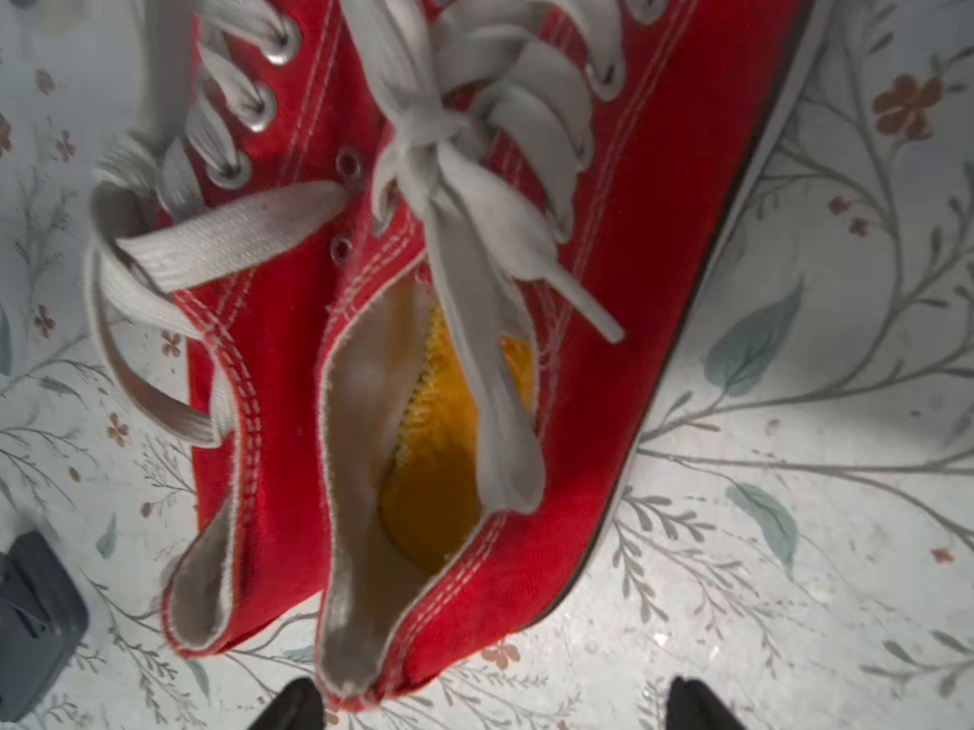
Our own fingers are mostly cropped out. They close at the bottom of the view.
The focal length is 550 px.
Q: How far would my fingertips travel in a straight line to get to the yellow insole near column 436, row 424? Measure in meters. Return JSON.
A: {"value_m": 0.064}
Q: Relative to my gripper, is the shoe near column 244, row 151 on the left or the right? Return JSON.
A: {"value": "left"}
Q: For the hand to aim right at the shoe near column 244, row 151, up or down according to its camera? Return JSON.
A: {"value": "up"}
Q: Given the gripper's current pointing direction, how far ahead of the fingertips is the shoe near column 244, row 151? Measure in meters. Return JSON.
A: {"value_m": 0.072}
